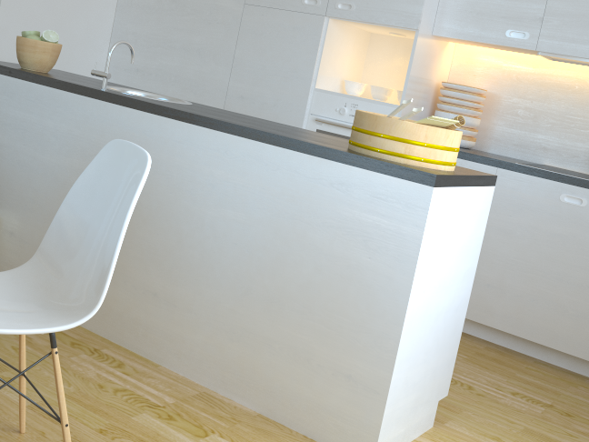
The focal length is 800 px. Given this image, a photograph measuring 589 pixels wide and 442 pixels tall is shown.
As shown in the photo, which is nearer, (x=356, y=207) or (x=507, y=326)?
(x=356, y=207)

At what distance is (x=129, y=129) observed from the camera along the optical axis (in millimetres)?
3115

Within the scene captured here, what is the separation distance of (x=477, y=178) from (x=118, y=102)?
141 centimetres

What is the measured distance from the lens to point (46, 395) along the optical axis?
8.63 ft

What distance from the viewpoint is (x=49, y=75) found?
3517 mm

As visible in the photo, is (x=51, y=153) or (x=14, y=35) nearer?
(x=51, y=153)

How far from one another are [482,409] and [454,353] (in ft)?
1.36

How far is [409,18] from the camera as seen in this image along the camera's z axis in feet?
14.4

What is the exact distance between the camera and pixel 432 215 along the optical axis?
8.28 feet

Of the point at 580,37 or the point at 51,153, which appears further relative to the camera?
the point at 580,37

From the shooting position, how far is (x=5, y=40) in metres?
4.85

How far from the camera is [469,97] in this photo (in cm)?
460

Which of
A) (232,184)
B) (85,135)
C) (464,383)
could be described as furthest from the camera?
(464,383)

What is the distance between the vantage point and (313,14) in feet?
15.5

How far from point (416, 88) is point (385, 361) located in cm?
234

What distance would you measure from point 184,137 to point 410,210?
3.06ft

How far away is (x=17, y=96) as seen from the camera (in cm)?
345

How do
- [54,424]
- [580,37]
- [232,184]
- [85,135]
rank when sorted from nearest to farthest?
[54,424] → [232,184] → [85,135] → [580,37]

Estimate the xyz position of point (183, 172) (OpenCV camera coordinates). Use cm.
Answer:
(-42, -18, 298)

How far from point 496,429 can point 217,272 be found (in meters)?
1.23

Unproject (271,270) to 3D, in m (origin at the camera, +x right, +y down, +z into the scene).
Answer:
(-0.08, 0.17, 2.80)

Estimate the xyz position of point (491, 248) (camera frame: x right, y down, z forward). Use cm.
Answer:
(102, 14, 424)

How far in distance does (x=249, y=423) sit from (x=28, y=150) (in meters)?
1.54
